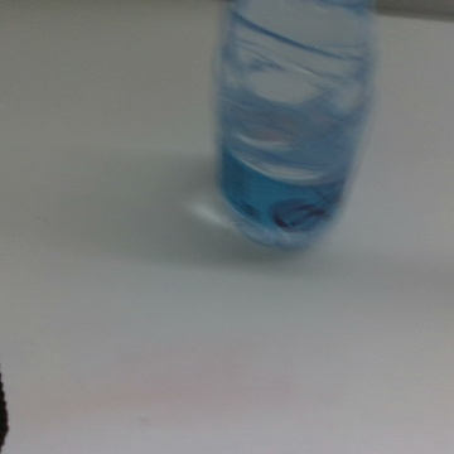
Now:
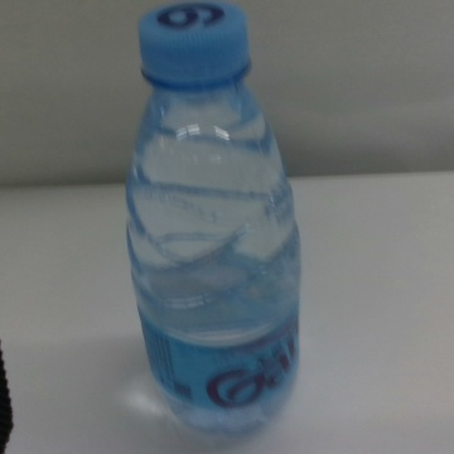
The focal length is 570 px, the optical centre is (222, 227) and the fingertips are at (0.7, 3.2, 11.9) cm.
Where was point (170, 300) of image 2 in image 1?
[254, 139]
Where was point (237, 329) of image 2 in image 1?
[307, 171]
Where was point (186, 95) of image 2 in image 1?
out of view
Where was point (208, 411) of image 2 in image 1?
[268, 229]
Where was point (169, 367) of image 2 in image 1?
[240, 190]
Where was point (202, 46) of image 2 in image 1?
out of view
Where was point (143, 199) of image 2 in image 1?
[244, 41]
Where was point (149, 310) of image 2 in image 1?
[232, 143]
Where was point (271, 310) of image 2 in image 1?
[338, 159]
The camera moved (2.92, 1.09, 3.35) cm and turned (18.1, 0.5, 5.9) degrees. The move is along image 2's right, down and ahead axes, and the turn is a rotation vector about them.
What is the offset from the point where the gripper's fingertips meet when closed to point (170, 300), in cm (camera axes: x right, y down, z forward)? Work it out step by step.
Same point in image 1: (254, 139)
Lens distortion: small
Without the rotation = (254, 139) rotated by (-18.1, -0.5, -5.9) degrees = (249, 318)
Parallax in x = 249 - 170 = 79 px
Pixels from centre = 249 - 222 = 27 px
Depth = (focal length * move right - pixels from centre * move ahead) / parallax = (570 * 2.92 - 27 * 3.35) / 79 = (1664.4 - 90.45) / 79 = 1573.95 / 79 = 19.9 cm
Right of the camera = (x - centre x) * depth / focal length = (170 - 222) * 19.9 / 570 = -1.8 cm
Down from the camera = (y - centre y) * depth / focal length = (300 - 227) * 19.9 / 570 = 2.5 cm
Offset = (right, down, depth) - fingertips = (-1.8, 2.5, 19.9) - (0.7, 3.2, 11.9) = (-2.5, -0.7, 8.0) cm
Between the fingers? no
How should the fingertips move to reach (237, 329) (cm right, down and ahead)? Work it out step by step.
Same point in image 1: (307, 171)
Lens distortion: small
Without the rotation = (307, 171) rotated by (-18.1, -0.5, -5.9) degrees = (306, 344)
Parallax in x = 306 - 237 = 69 px
Pixels from centre = 306 - 222 = 84 px
Depth = (focal length * move right - pixels from centre * move ahead) / parallax = (570 * 2.92 - 84 * 3.35) / 69 = (1664.4 - 281.4) / 69 = 1383 / 69 = 20.0 cm
Right of the camera = (x - centre x) * depth / focal length = (237 - 222) * 20.0 / 570 = 0.5 cm
Down from the camera = (y - centre y) * depth / focal length = (329 - 227) * 20.0 / 570 = 3.6 cm
Offset = (right, down, depth) - fingertips = (0.5, 3.6, 20.0) - (0.7, 3.2, 11.9) = (-0.2, 0.4, 8.1) cm
Between the fingers? no
